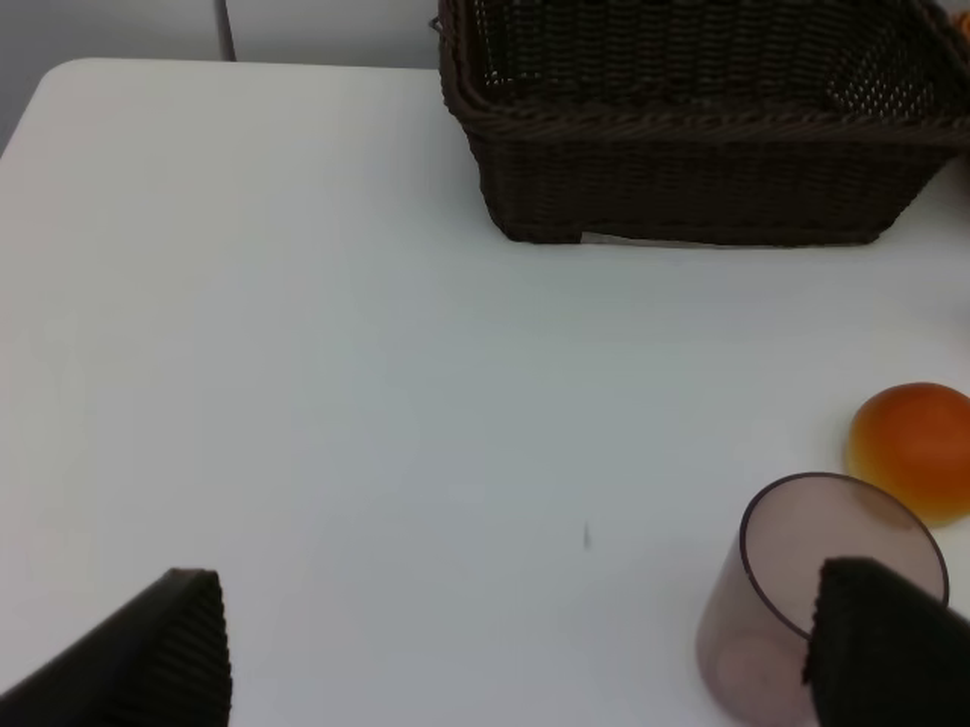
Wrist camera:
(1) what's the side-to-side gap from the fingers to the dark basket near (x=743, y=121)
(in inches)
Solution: Right: 4.9 in
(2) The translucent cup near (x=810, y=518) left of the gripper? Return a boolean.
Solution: False
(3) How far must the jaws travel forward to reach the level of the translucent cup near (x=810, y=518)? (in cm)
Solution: Approx. 18.6 cm
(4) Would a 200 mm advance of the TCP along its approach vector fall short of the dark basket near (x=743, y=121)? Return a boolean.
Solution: True
